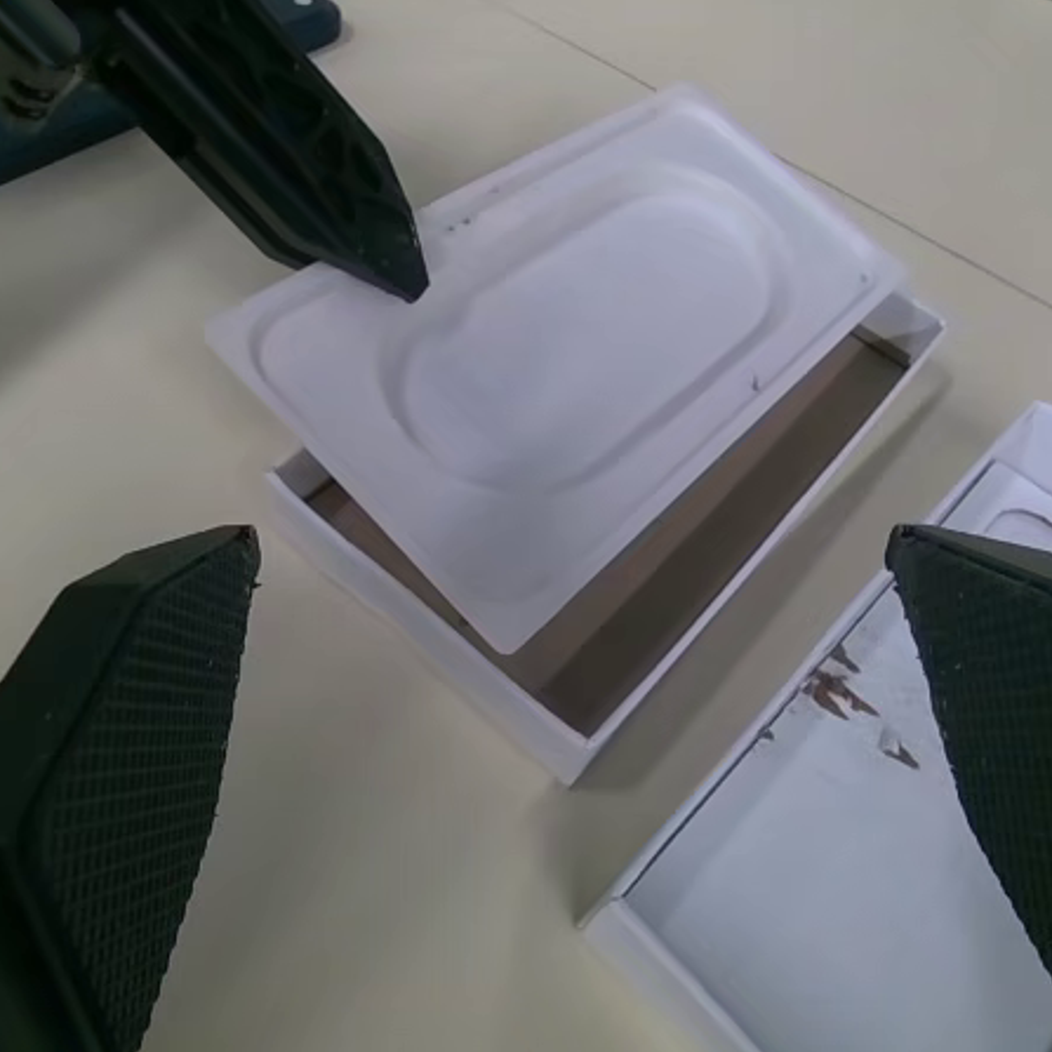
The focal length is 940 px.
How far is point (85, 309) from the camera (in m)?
0.24
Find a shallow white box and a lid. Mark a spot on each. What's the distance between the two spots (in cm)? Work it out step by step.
Shallow white box: pixel (817, 907), depth ≈ 16.7 cm
Lid: pixel (638, 283), depth ≈ 22.6 cm
Gap in the image plane ≈ 12.8 cm
Depth gap = 22.6 − 16.7 = 5.9 cm
Total distance = √(gap in the image plane² + depth gap²) = √(12.8² + 5.9²) = 14.1 cm
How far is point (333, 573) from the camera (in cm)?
19.8
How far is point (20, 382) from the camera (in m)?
0.22
